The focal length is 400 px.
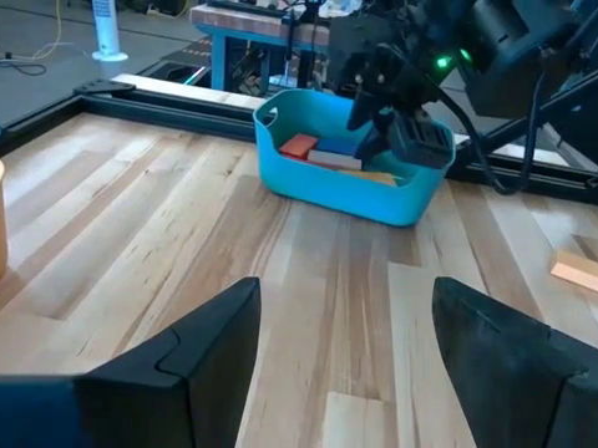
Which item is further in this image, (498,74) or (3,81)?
(3,81)

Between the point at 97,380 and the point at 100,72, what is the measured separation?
3761 mm

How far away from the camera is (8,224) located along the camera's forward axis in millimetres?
346

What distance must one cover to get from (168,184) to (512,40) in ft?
1.096

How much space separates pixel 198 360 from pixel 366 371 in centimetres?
22.5

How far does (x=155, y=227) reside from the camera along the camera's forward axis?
0.368m

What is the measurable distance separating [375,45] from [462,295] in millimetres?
275

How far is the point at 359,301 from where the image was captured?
0.319m

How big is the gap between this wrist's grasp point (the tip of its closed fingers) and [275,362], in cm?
17.3

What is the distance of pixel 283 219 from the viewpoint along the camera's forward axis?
1.319 feet

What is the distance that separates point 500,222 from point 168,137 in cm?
41.7

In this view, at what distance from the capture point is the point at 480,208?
18.64 inches

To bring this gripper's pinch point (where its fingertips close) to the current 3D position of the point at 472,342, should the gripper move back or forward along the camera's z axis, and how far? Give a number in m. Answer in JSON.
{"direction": "back", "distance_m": 0.025}

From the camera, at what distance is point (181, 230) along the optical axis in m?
0.367

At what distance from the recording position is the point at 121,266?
32.0 centimetres

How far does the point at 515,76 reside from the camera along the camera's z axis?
0.817 feet

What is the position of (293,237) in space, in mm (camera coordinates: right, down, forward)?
(-5, 12, 380)

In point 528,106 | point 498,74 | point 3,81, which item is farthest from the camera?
point 3,81

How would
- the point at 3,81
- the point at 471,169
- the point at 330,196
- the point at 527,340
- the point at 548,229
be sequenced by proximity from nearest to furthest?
the point at 527,340 < the point at 330,196 < the point at 548,229 < the point at 471,169 < the point at 3,81

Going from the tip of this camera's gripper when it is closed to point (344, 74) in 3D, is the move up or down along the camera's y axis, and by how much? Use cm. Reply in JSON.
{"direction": "up", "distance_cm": 14.0}

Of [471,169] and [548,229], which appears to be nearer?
[548,229]

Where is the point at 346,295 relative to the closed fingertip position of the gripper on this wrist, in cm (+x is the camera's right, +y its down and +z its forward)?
(2.5, 3.8, 21.5)

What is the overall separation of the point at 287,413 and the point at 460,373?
171 millimetres

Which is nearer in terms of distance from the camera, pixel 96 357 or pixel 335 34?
pixel 96 357

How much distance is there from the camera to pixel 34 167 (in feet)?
1.390

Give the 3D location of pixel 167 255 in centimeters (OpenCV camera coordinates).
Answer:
(-10.8, 2.6, 33.7)

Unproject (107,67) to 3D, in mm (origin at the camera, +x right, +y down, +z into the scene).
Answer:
(-1571, -1286, 3372)
